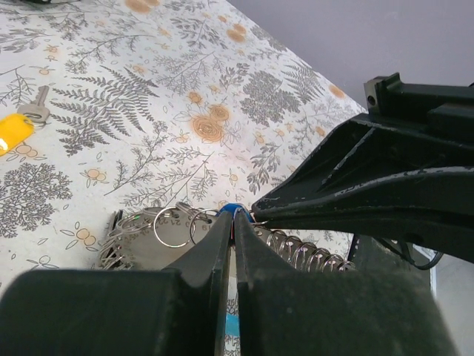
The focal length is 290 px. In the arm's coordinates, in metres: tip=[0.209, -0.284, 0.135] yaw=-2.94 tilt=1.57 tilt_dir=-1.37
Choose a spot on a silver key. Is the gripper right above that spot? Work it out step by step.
Silver key: at (35, 110)
Where the gripper would land: (168, 292)
Offset right in the image ≈ -0.154 m
Offset up in the image ≈ 0.147 m
Image right, in the arm's axes = (cos(yaw), sin(yaw)) = (cos(-2.94), sin(-2.94)) = (-0.980, -0.200)
Image up, in the arm's axes = (-sin(yaw), cos(yaw)) = (0.200, -0.980)
Move = offset right × image right + offset up × image up = -0.154 × (-0.980, -0.200) + 0.147 × (0.200, -0.980) = (0.180, -0.113) m
Target = tip + move = (0.209, -0.284) + (0.180, -0.113) = (0.389, -0.397) m
Length of the move = √(0.180² + (-0.113)²) = 0.213 m
Lined up (within 0.02 m)? 0.213 ≥ 0.02, so no
